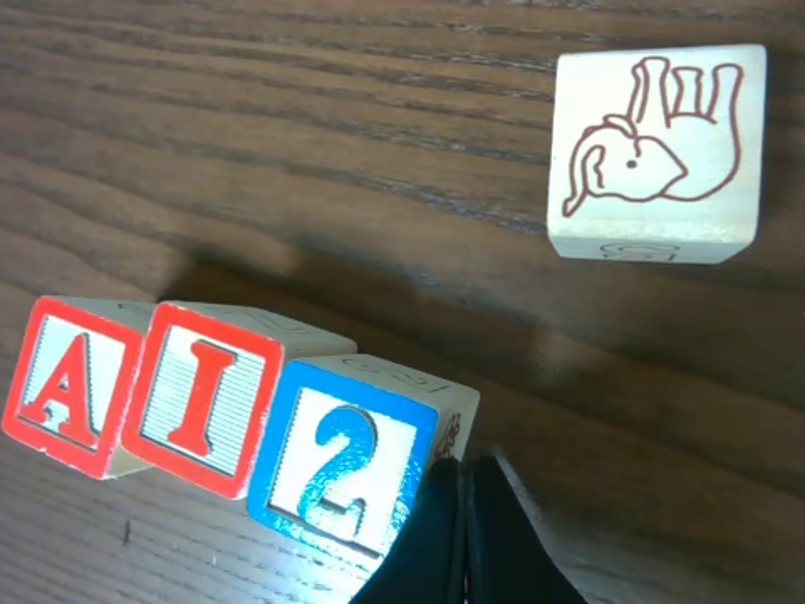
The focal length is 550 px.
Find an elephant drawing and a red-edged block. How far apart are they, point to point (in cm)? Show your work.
Elephant drawing: at (661, 151), depth ~ 8.0 cm
Red-edged block: at (77, 366), depth ~ 11.0 cm
Gap in the image plane ~ 11.3 cm
Depth gap = 11.0 - 8.0 = 3.0 cm
Distance = sqrt(gap in the image plane**2 + depth gap**2) = sqrt(11.3**2 + 3.0**2) = 11.7 cm
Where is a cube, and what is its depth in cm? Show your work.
Location: (658, 118)
Opposite edges: (552, 146), (760, 156)
Span in pixels = sqrt((760 - 552)**2 + (156 - 146)**2) = 208 px
True span ~ 2.9 cm
Depth = focal length * true span / span in pixels = 550 * 2.9 / 208 = 7.7 cm
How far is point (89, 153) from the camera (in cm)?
14.9
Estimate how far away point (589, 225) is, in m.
0.08
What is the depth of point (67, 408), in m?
0.11
